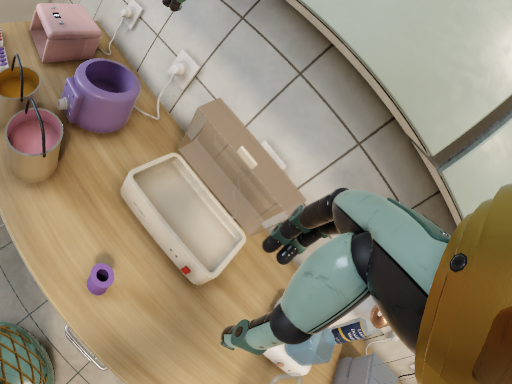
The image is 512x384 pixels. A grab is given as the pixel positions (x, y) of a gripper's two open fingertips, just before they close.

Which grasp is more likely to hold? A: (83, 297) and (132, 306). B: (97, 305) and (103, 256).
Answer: B

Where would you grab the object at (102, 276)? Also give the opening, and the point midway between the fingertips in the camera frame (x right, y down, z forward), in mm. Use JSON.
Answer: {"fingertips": [[83, 269], [115, 291]], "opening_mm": 58, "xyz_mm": [-230, 130, 294]}

